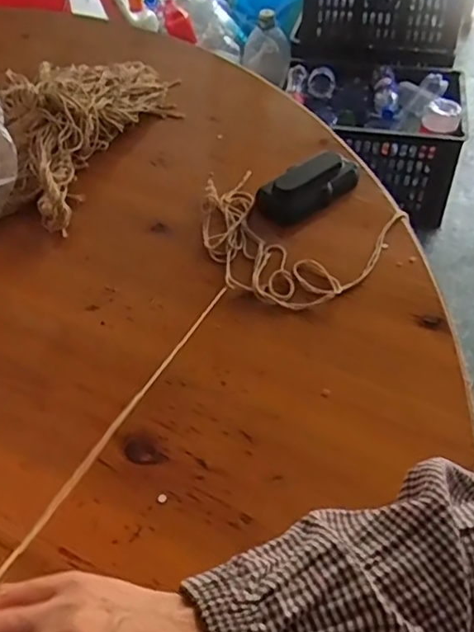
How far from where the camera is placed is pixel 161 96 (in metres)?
0.70

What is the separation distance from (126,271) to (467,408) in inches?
11.67

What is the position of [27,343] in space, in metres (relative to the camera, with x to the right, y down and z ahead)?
(-0.169, 0.022, 0.480)

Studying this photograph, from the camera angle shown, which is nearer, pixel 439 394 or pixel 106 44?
pixel 439 394

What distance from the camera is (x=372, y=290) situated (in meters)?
0.50

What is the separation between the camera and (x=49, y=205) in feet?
1.83

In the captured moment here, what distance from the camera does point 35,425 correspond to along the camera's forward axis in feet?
1.42

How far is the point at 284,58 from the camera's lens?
168.9 cm

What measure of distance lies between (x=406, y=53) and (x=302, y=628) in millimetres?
1675

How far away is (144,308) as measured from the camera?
1.641ft

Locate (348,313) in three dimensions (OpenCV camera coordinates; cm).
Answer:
(9.0, -0.3, 48.8)

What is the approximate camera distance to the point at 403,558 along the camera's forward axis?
0.969 ft

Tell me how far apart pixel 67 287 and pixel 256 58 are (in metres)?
1.44

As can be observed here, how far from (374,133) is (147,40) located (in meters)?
0.84

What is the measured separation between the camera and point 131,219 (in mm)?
568

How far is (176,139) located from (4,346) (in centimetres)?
30.6

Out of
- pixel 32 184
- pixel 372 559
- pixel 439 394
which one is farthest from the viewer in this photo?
pixel 32 184

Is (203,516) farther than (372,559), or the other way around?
(203,516)

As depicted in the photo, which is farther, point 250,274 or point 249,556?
point 250,274

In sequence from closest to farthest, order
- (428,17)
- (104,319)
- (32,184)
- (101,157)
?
(104,319)
(32,184)
(101,157)
(428,17)

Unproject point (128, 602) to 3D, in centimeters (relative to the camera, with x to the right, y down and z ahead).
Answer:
(-4.8, 12.6, 26.7)

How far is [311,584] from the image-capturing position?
284mm

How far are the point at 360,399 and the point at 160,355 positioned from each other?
157 millimetres
